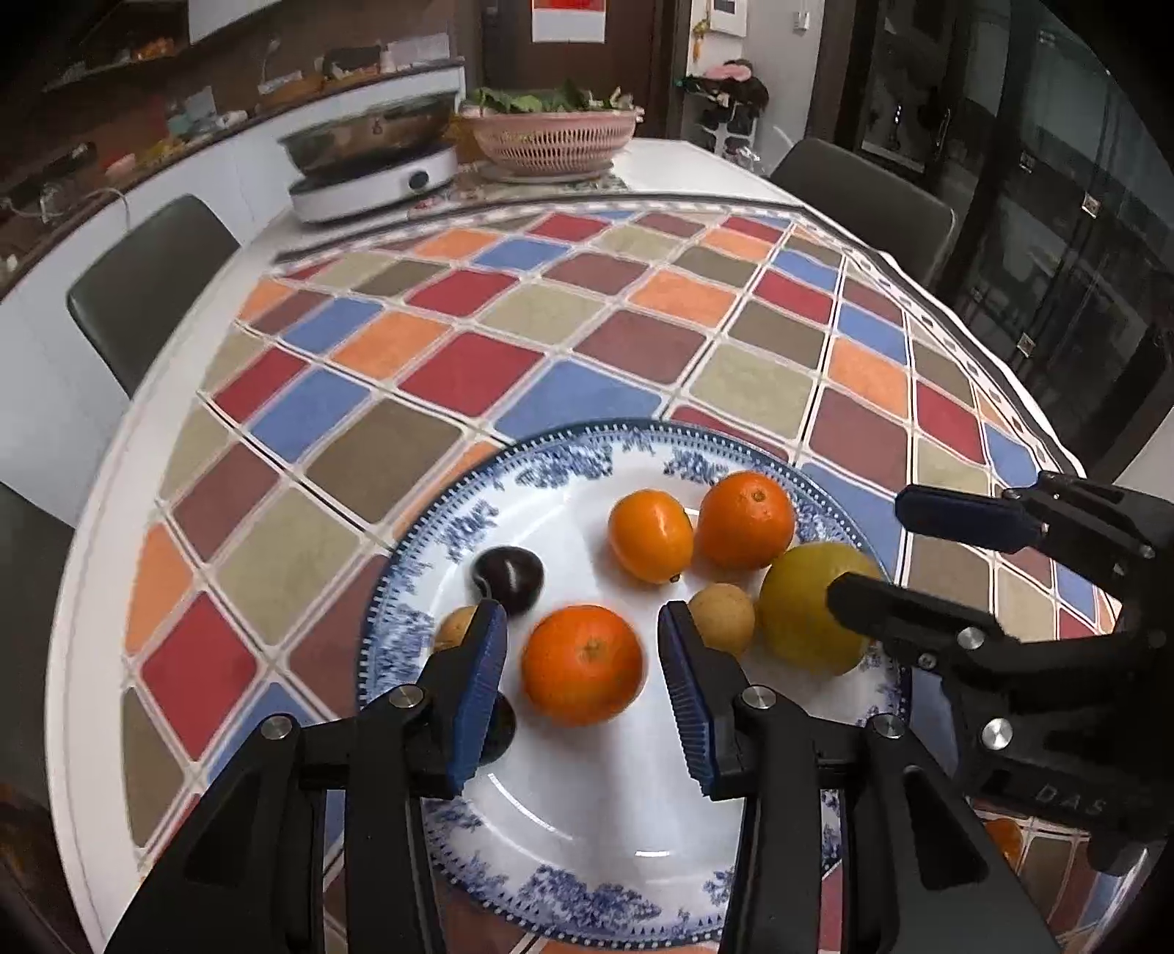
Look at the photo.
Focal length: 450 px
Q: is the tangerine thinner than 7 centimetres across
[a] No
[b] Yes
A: b
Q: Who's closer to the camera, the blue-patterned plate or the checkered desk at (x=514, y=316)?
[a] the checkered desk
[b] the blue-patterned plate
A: b
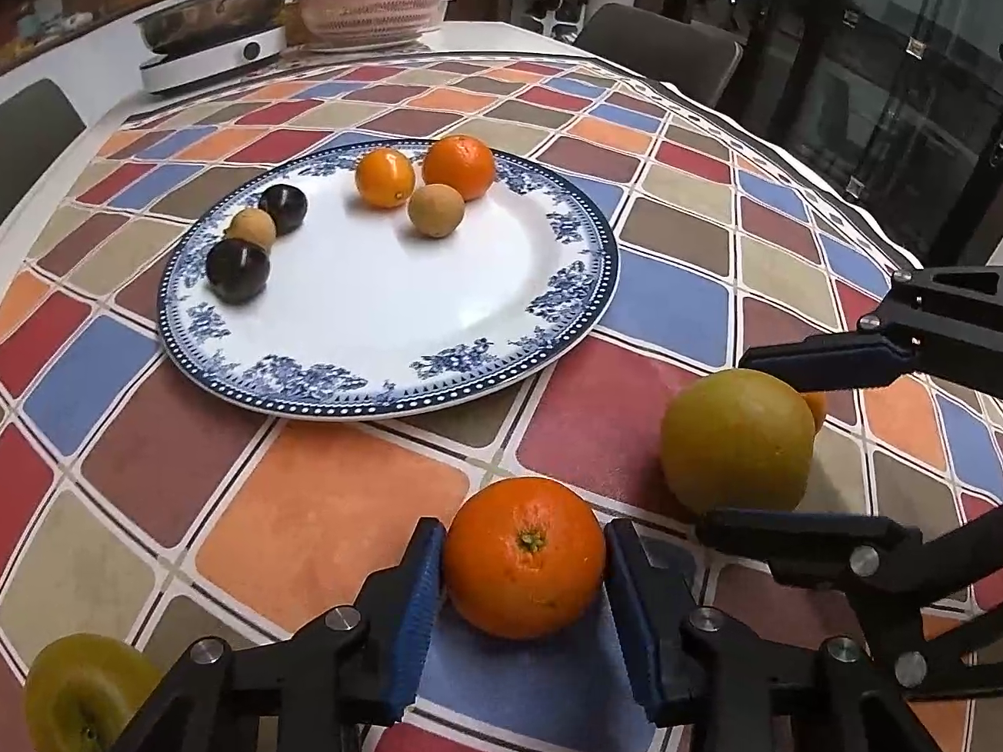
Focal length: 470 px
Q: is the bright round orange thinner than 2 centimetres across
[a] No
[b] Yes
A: a
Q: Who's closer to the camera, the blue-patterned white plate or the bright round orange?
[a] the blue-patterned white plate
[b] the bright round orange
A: b
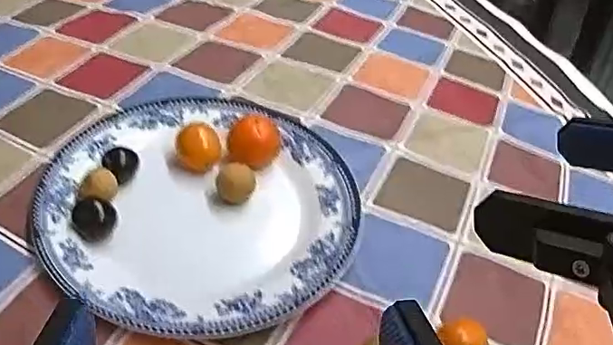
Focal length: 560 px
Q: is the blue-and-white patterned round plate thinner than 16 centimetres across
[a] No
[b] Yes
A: a
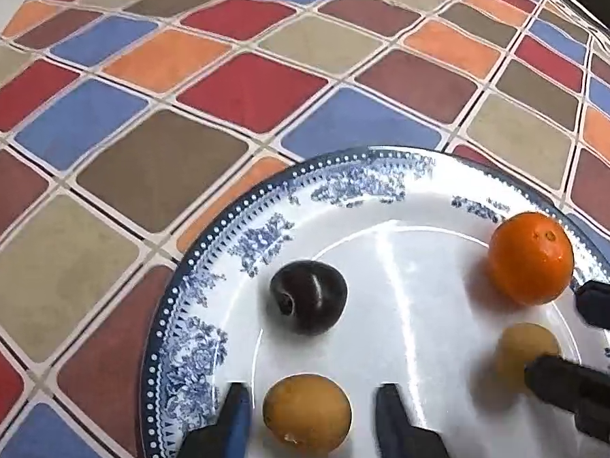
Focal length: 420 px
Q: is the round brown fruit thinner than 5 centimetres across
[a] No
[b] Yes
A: b
